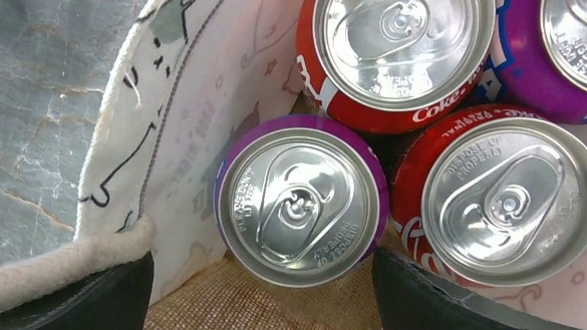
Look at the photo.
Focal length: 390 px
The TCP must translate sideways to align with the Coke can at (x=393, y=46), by 41 mm to the right.
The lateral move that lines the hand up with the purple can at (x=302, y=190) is 14 mm to the right.
